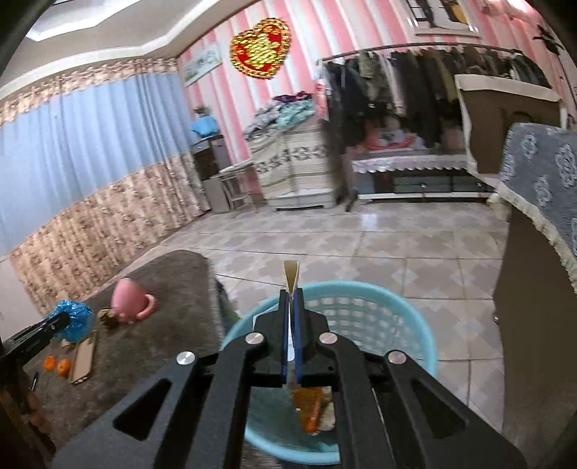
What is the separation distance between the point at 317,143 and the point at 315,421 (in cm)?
184.4

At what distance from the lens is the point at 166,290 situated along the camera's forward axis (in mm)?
392

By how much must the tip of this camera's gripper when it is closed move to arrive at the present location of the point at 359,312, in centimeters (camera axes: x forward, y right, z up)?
(18.0, 10.2, -7.7)

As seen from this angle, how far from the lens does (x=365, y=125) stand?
1789 millimetres

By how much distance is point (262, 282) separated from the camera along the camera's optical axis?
1250 mm

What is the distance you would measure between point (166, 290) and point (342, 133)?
1568mm

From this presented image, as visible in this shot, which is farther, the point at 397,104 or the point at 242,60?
the point at 242,60

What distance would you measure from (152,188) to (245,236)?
152.4cm

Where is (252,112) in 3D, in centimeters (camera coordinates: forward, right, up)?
(232.7, -44.7, 148.7)

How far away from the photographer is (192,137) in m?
2.73

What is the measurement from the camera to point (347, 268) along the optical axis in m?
1.16

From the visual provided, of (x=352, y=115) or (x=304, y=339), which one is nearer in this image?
(x=304, y=339)

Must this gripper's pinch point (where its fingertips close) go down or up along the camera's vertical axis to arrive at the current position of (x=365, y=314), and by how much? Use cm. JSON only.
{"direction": "down", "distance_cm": 7.8}

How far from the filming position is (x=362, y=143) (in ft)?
6.10

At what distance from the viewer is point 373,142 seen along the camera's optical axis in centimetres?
188.6

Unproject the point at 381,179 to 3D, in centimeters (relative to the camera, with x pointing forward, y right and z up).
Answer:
(172.7, 77.3, 48.3)

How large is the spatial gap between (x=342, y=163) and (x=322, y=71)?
90.2 centimetres

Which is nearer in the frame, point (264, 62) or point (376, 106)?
point (376, 106)

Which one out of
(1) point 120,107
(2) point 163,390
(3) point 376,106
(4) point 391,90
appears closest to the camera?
(2) point 163,390

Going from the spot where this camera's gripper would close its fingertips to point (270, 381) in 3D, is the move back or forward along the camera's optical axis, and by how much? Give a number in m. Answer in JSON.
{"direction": "back", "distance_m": 0.065}

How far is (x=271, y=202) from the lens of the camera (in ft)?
7.45

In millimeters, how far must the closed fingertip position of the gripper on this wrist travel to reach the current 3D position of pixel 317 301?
210

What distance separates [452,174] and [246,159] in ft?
7.67

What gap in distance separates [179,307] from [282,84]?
7.986 ft

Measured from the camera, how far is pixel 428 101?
1113 millimetres

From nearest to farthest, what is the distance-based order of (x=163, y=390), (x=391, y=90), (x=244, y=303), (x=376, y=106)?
(x=163, y=390) < (x=244, y=303) < (x=391, y=90) < (x=376, y=106)

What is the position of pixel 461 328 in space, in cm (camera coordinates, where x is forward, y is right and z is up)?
(59.6, 64.3, -34.2)
